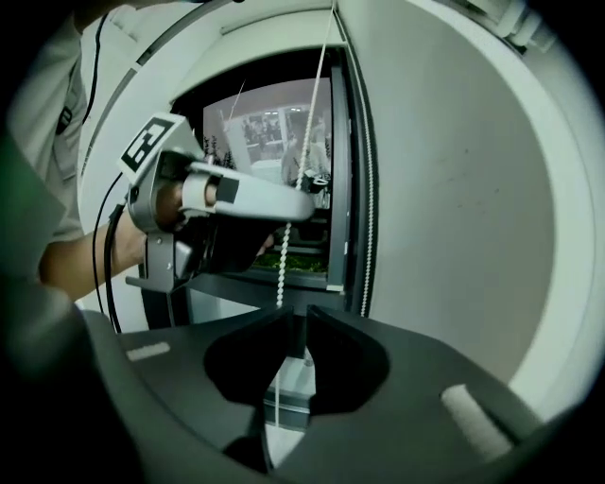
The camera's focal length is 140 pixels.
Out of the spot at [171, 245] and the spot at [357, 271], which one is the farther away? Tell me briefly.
The spot at [357, 271].

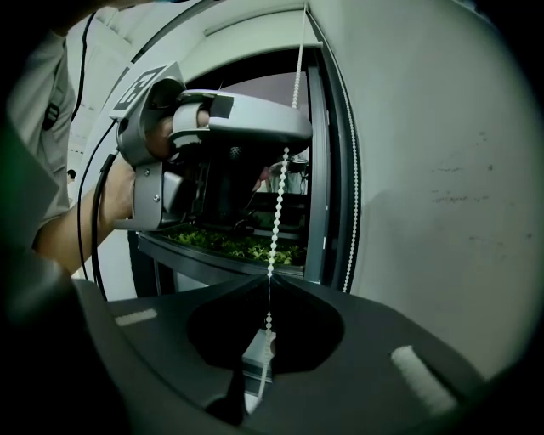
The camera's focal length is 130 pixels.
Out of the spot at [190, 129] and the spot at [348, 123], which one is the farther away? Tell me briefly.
The spot at [348, 123].

